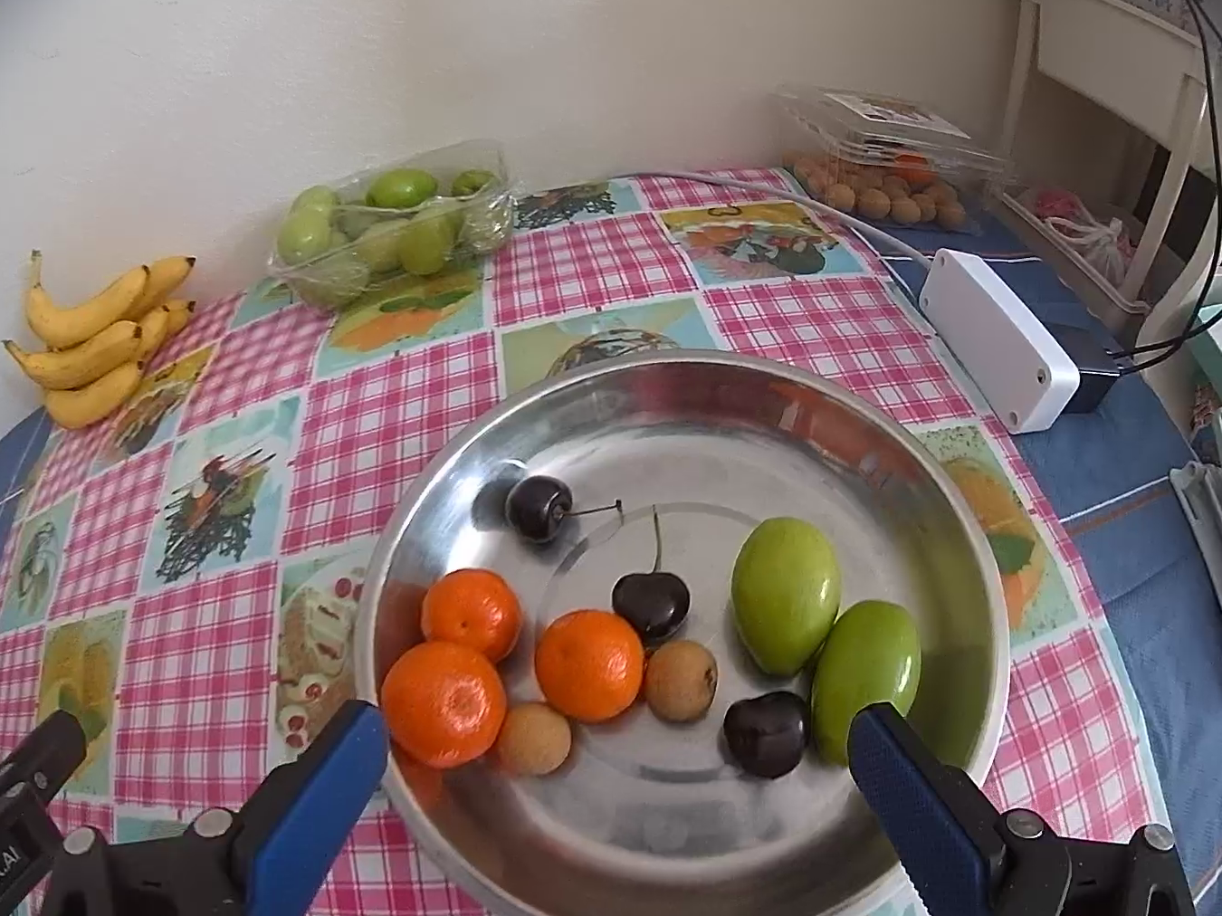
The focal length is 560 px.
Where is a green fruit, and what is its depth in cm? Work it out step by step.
Pixel: (786, 571)
Edge pixels: (785, 518), (785, 675)
Size in the image = 675 - 518 = 157 px
True size ≈ 5.4 cm
Distance from the camera = focal length × true size / size in the image = 560 × 5.4 / 157 = 19.3 cm
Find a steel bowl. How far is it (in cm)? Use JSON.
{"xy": [655, 856], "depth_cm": 16.5}
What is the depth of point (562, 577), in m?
0.222
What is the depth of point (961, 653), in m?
0.168
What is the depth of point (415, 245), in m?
0.317
